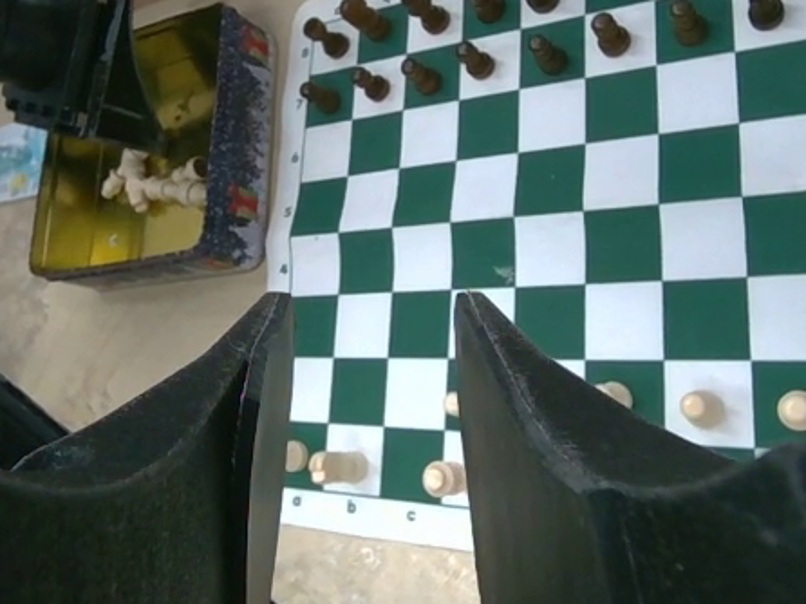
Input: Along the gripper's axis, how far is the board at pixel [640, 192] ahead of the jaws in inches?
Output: 6.6
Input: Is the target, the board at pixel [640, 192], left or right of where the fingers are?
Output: right
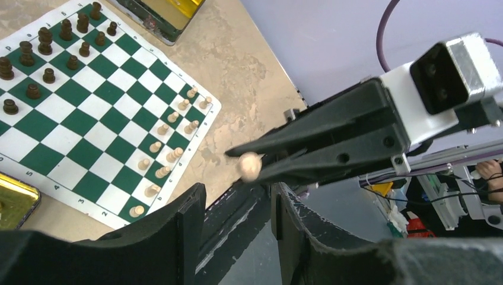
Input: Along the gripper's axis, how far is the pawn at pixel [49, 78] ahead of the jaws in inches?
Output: 10.0
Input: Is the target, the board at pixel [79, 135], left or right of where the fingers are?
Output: left
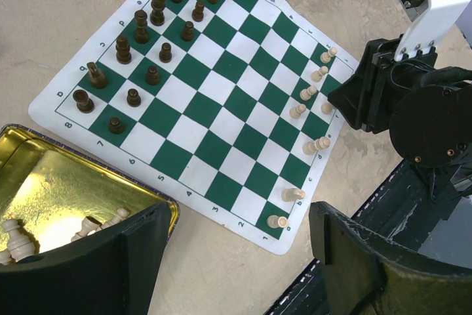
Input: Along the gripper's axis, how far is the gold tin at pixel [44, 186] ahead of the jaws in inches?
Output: 3.4
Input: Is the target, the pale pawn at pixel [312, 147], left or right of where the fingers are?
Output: right
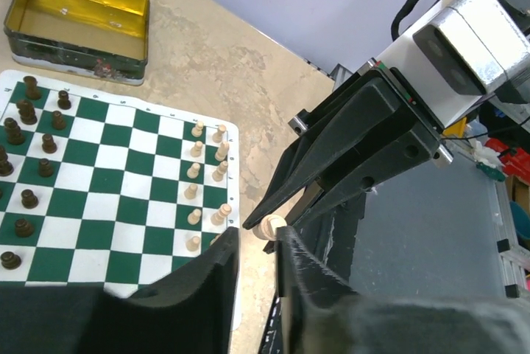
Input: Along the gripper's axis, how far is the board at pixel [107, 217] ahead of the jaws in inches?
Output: 5.8
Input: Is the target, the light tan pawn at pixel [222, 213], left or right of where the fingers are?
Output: left
